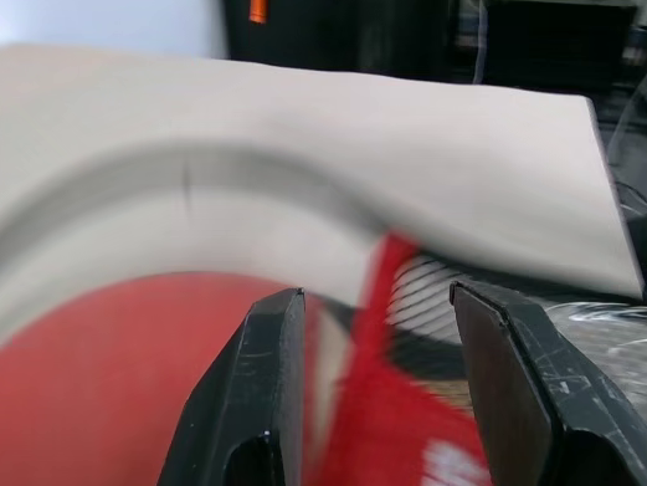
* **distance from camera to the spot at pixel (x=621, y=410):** 6.0 centimetres
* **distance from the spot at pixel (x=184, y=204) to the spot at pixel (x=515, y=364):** 29.7 centimetres
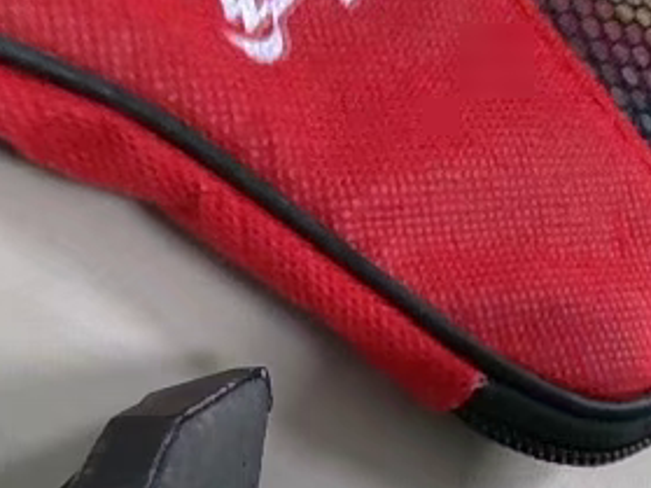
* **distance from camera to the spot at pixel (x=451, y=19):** 14.4 centimetres
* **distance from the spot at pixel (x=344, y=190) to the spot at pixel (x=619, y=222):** 4.6 centimetres
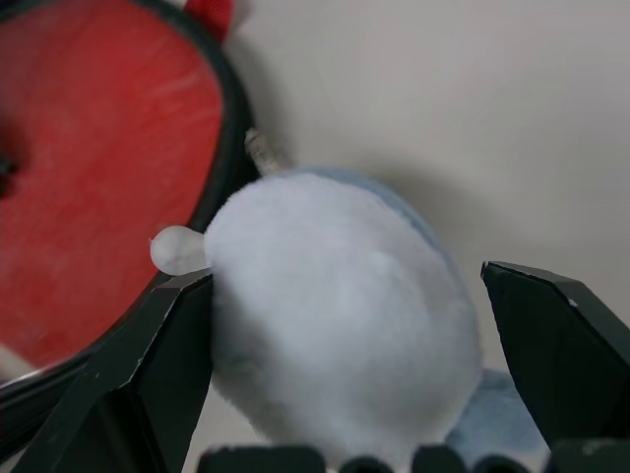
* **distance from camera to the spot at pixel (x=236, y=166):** 14.0 centimetres
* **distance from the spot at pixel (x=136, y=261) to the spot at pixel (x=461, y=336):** 11.5 centimetres
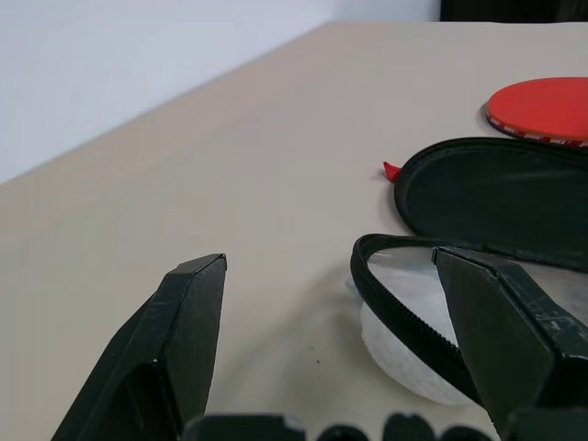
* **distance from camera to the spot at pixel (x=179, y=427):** 6.4 centimetres
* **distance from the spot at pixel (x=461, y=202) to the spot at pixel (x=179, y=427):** 28.4 centimetres
